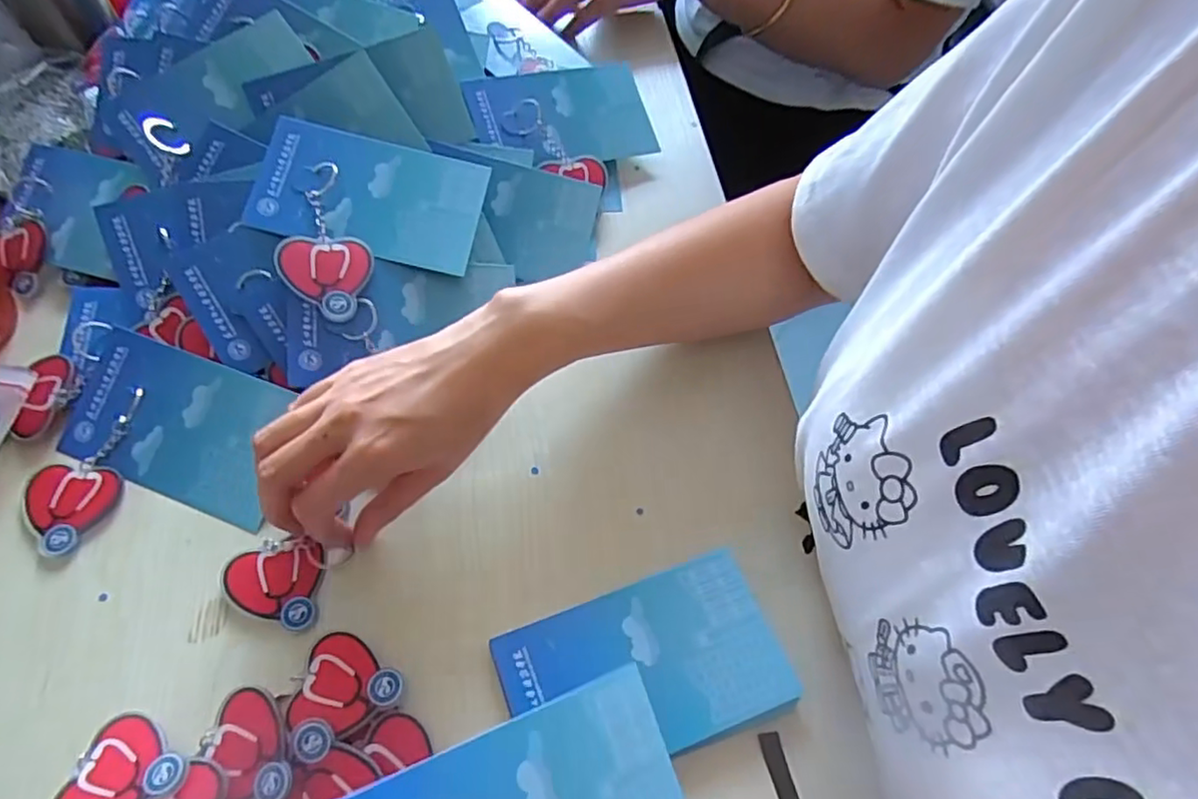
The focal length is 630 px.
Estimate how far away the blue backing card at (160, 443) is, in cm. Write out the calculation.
Edges: (61, 433), (262, 518)
Actual span ≈ 12.6 cm
Span in pixels = √((262 − 61)² + (518 − 433)²) = 218 px
Depth = focal length × actual span ÷ span in pixels = 630 × 12.6 ÷ 218 = 36.4 cm
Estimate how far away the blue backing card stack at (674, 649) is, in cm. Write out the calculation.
Edges: (510, 716), (764, 615)
Actual span ≈ 13.7 cm
Span in pixels = √((764 − 510)² + (716 − 615)²) = 273 px
Depth = focal length × actual span ÷ span in pixels = 630 × 13.7 ÷ 273 = 31.6 cm
